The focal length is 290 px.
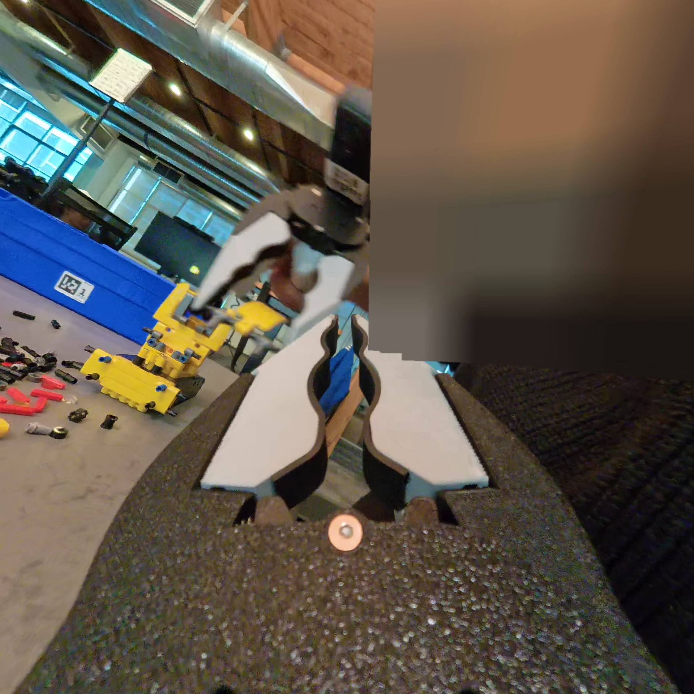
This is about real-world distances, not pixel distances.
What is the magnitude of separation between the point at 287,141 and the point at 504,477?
4.902 m

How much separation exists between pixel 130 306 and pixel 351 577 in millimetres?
508

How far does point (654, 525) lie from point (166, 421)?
311 millimetres

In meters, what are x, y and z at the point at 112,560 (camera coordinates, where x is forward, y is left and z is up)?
(0.051, 0.041, -0.038)

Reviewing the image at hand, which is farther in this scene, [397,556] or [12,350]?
[12,350]

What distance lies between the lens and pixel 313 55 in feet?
9.639

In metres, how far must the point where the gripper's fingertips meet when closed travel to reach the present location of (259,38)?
3.856

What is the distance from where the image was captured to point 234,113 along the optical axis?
157.62 inches

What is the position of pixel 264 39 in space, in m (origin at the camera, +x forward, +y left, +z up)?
(2.724, 0.769, 2.873)

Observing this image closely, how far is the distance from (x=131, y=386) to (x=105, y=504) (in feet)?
0.407

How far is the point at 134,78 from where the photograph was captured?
1.805m

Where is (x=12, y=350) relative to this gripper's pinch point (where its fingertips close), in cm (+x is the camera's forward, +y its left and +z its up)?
(6.9, 25.4, -1.7)

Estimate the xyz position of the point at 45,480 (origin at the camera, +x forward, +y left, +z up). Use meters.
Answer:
(0.138, 0.143, -0.063)

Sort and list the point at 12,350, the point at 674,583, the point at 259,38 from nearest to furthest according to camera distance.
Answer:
the point at 674,583 < the point at 12,350 < the point at 259,38

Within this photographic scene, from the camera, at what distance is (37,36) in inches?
155.60

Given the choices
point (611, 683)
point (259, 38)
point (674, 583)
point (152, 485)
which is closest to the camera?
point (611, 683)

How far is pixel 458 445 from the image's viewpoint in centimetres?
7.2

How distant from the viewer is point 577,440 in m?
0.154

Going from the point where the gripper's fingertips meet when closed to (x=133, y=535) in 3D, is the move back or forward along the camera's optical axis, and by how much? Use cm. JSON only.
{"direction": "back", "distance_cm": 9.8}

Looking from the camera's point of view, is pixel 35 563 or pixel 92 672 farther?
pixel 35 563

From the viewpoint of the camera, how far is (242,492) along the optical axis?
62 millimetres

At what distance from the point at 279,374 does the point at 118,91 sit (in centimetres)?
268.9

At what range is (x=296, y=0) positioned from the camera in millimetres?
2555

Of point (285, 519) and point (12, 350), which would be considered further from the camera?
point (12, 350)

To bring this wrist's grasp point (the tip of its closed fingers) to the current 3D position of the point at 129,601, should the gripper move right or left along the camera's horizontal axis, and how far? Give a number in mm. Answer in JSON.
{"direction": "left", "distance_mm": 33}

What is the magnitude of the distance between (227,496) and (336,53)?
395.0 centimetres

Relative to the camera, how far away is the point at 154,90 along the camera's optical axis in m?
4.330
